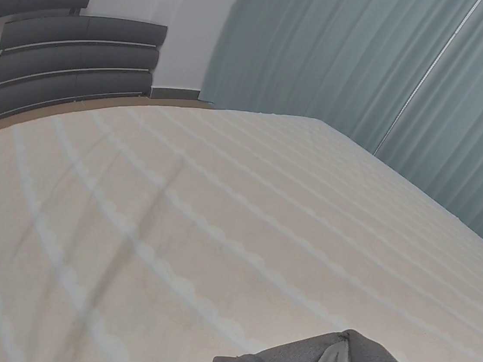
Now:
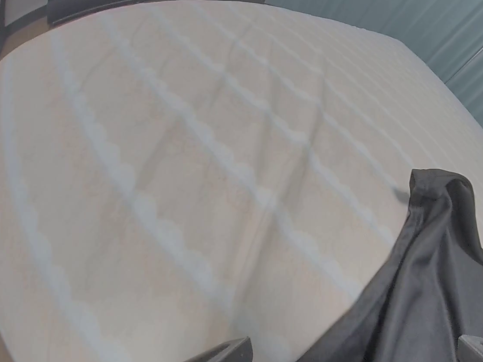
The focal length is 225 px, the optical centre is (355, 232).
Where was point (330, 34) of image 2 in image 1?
[214, 126]
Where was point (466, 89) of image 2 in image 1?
[396, 153]
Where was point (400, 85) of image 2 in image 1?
[298, 168]
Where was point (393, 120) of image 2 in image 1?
[266, 221]
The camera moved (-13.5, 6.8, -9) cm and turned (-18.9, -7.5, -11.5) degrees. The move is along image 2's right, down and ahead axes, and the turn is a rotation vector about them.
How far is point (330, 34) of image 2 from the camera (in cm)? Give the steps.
Same point in image 1: (214, 126)
Lens distortion: too large to triangulate
Estimated depth ≈ 43.9 cm
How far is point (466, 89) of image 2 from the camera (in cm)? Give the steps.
Same point in image 1: (396, 153)
Lens distortion: too large to triangulate
Estimated depth ≈ 116.8 cm
